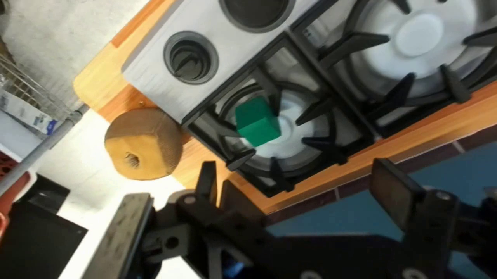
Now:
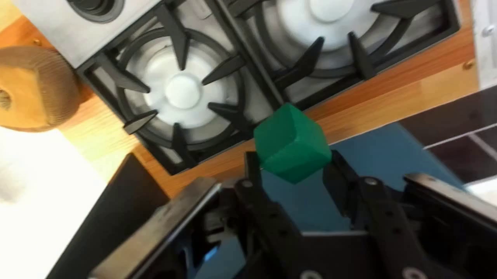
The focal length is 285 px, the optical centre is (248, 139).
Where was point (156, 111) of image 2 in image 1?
[254, 150]
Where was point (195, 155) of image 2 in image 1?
[290, 179]
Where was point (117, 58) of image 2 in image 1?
[216, 111]
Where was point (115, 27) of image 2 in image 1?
[211, 85]
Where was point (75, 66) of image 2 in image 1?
[179, 121]
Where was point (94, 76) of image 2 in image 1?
[196, 127]
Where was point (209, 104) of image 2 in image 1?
[302, 139]
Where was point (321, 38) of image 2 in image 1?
[412, 74]
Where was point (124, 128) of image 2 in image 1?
[226, 166]
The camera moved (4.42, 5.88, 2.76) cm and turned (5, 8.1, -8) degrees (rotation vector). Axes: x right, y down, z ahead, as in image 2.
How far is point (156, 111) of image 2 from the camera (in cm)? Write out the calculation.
Same point in image 1: (254, 150)
Lens distortion: small
Corrected for the turn = (254, 150) rotated by (-5, -8.1, 8) degrees = (210, 173)
Disparity in y = 173 - 111 = 62 px
Pixels from centre = 173 - 139 = 34 px
Depth = (focal length * move down - pixels from centre * move ahead) / disparity = (285 * 5.88 - 34 * 2.76) / 62 = (1675.8 - 93.84) / 62 = 1581.96 / 62 = 25.5 cm
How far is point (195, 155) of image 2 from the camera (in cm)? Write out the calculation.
Same point in image 1: (290, 179)
Lens distortion: small
Corrected for the turn = (290, 179) rotated by (-5, -8.1, 8) degrees = (242, 207)
Disparity in y = 207 - 155 = 52 px
Pixels from centre = 207 - 139 = 68 px
Depth = (focal length * move down - pixels from centre * move ahead) / disparity = (285 * 5.88 - 68 * 2.76) / 52 = (1675.8 - 187.68) / 52 = 1488.12 / 52 = 28.6 cm
